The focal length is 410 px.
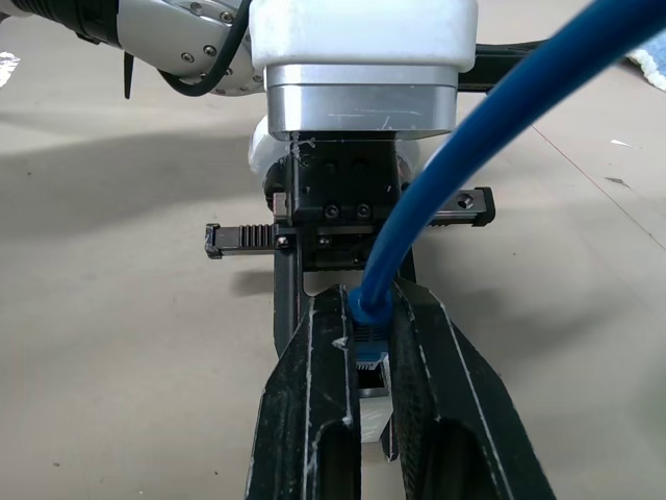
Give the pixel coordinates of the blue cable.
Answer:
[468,145]

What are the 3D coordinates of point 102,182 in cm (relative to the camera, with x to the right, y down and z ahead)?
(-12.4, -3.7, 22.4)

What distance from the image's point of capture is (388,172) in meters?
0.120

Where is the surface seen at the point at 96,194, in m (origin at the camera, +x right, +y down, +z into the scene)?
(-0.124, -0.030, 0.217)

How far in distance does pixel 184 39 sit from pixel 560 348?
0.210 meters

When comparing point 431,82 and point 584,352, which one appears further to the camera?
point 584,352

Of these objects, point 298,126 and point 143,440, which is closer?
point 298,126

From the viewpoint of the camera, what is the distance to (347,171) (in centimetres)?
11.9

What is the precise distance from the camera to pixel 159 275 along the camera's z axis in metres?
0.182

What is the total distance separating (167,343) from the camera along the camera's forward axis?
160mm

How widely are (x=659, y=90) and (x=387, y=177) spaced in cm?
34.9

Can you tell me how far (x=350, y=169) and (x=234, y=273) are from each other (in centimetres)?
8.8

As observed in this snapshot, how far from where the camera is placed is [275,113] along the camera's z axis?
9.2 centimetres

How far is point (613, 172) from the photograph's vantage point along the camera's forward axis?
254 mm

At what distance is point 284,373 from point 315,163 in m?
0.069

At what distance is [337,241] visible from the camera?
134mm

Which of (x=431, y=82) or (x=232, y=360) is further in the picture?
(x=232, y=360)

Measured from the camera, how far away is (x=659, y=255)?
20.5 centimetres
